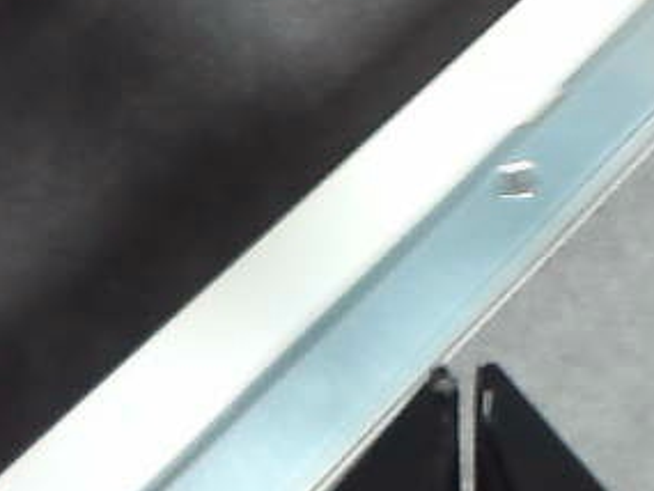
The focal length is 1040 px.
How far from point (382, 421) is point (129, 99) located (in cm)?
9.5

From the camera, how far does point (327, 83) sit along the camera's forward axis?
0.252 meters

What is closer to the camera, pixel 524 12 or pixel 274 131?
pixel 524 12

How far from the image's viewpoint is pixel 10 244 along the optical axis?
238 mm

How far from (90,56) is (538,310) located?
0.403 feet

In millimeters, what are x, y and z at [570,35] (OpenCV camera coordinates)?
(53, -46, 220)

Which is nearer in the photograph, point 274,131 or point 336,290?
point 336,290

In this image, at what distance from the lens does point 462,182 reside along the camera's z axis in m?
0.214

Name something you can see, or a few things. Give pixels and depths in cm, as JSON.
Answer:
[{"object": "opened door", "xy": [476, 216], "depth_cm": 21.4}]

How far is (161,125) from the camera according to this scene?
245 millimetres

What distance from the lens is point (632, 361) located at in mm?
263

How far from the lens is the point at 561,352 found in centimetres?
26.0

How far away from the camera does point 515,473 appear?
9.2cm

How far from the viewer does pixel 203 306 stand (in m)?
0.205

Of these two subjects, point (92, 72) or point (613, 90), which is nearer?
point (613, 90)

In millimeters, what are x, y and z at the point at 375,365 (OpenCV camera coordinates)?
(10, 24, 209)

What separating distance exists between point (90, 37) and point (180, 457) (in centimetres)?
9.9
